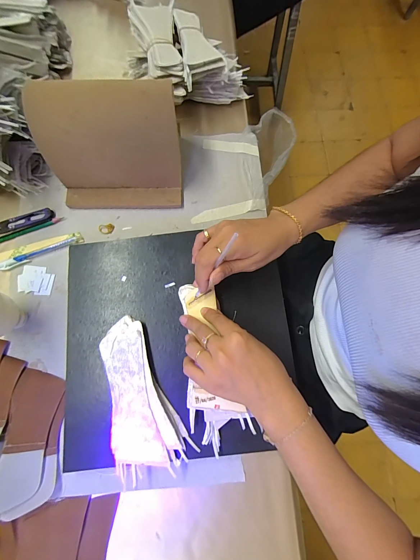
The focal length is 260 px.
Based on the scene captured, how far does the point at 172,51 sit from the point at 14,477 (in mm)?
631

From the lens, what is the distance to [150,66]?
0.399 metres

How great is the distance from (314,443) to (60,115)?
0.460 metres

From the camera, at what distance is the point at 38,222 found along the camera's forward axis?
1.337 feet

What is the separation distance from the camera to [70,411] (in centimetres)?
34.0

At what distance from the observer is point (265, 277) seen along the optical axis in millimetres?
377

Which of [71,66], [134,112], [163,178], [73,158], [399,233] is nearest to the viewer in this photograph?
[399,233]

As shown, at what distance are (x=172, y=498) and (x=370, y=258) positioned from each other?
1.221 ft

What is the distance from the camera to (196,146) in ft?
1.472

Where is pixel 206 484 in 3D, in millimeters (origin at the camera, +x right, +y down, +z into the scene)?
(-4, 269, 340)

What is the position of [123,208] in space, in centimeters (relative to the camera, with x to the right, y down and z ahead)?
(-14.0, -11.6, 41.9)

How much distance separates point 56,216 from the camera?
16.40 inches

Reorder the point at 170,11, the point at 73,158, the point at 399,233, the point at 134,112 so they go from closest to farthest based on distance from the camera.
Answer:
1. the point at 399,233
2. the point at 134,112
3. the point at 73,158
4. the point at 170,11

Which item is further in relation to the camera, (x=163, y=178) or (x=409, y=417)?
(x=163, y=178)

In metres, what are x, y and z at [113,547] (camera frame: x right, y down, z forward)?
(-0.121, 0.334, 0.323)

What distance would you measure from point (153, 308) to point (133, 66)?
423mm

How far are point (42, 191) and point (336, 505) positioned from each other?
55.9 cm

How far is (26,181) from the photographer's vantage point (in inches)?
16.28

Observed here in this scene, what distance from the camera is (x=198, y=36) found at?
434mm

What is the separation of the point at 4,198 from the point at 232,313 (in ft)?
1.355

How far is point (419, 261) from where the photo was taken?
19.3cm

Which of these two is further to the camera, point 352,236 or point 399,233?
point 352,236

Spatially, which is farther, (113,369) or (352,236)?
(113,369)
